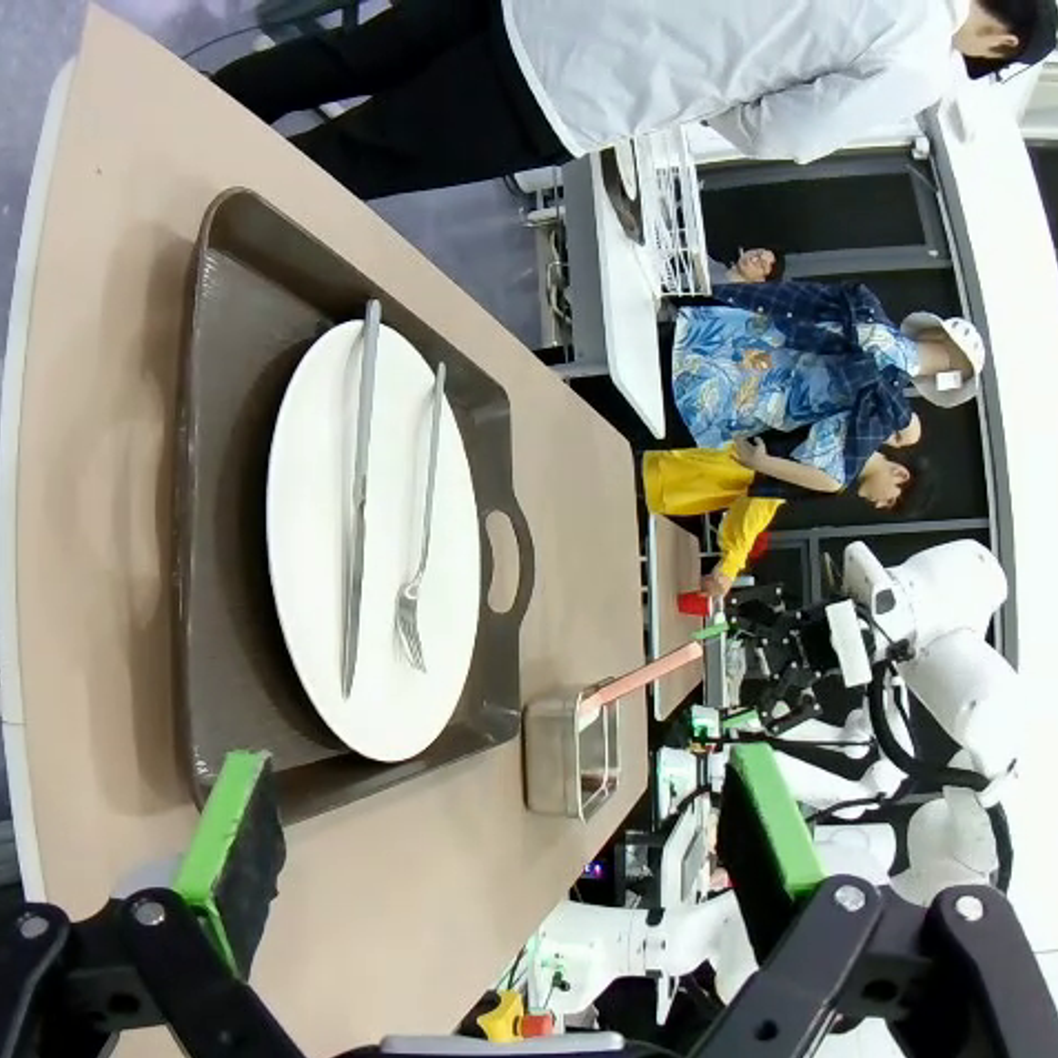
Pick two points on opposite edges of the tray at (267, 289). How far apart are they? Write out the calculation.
Actual size ≈ 28.6 cm
Edge pixels: (350, 268), (356, 800)
Size in pixels = √((356 - 350)² + (800 - 268)²) = 532 px
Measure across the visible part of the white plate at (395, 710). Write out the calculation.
Actual size ≈ 19.8 cm
Edge pixels: (373, 409), (373, 757)
Size in pixels = 757 - 409 = 348 px
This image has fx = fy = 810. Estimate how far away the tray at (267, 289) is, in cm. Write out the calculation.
Depth = focal length × actual size / size in pixels = 810 × 28.6 / 532 = 43.5 cm
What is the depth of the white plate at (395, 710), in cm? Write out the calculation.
Depth = focal length × actual size / size in pixels = 810 × 19.8 / 348 = 46.1 cm
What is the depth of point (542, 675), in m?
0.80
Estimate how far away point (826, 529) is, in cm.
446.0
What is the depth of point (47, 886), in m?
0.24
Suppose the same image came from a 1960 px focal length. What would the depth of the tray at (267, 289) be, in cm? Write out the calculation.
Depth = focal length × actual size / size in pixels = 1960 × 28.6 / 532 = 105.4 cm
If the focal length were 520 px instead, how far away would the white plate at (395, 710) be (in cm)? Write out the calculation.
Depth = focal length × actual size / size in pixels = 520 × 19.8 / 348 = 29.6 cm
